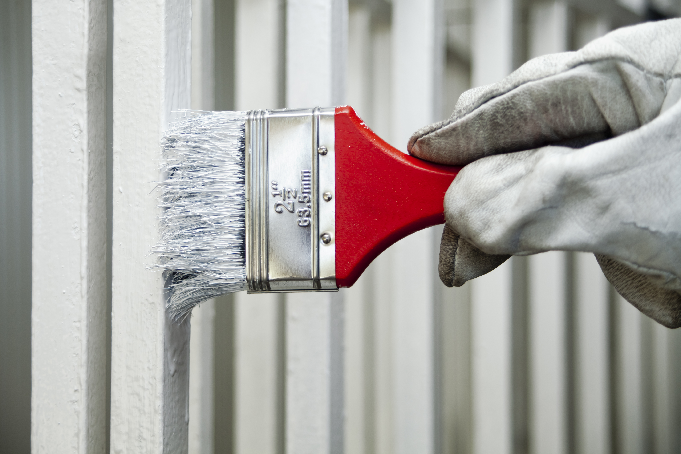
distance camera to the metal ferrule (metres) = 0.221
camera range to the spot at (280, 164) (metres) = 0.222
distance from camera to the red paintbrush handle (metres) = 0.226
excess range of the brush bristle at pixel (203, 207) relative to the spot at (591, 189) (metres) = 0.034
range the brush bristle at pixel (203, 207) to the metal ferrule at pixel (291, 200) (metres) = 0.031
estimated depth of the paintbrush (metres) = 0.221
the spot at (174, 38) z-depth (metres) = 0.232
